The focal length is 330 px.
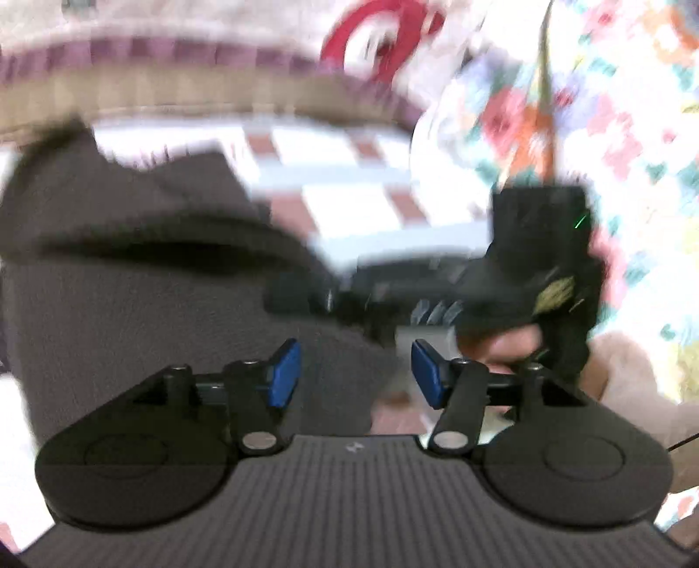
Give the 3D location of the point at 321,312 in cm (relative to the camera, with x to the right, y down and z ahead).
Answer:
(-1.6, 1.7, 16.0)

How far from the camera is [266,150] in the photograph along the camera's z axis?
16.91 inches

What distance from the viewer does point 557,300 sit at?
6.33 inches

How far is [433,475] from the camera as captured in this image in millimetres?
51

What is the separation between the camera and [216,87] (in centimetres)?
38.5

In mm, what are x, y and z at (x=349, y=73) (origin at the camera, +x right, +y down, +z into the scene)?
(-8, -300, 414)

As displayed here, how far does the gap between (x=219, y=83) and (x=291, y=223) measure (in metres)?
0.251

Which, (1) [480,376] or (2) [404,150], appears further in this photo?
(2) [404,150]

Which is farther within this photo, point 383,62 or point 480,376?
point 383,62

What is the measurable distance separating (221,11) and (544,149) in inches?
24.70

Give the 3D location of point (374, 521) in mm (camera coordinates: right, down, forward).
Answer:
(3, 38, 40)

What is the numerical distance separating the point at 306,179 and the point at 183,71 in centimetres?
24.2

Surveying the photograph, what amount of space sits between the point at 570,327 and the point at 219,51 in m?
0.490

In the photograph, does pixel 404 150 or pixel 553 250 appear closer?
pixel 553 250

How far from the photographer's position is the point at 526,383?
0.085 metres

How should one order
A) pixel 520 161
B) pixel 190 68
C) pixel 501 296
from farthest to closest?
1. pixel 520 161
2. pixel 190 68
3. pixel 501 296

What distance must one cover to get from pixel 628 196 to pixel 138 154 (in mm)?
809

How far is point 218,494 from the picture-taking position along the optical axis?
43mm

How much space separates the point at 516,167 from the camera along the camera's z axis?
23.92 inches

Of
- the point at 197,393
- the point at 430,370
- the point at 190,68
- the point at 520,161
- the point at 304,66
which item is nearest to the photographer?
the point at 197,393

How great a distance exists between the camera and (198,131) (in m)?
0.394

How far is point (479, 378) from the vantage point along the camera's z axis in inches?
3.63

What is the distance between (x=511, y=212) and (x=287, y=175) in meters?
0.312
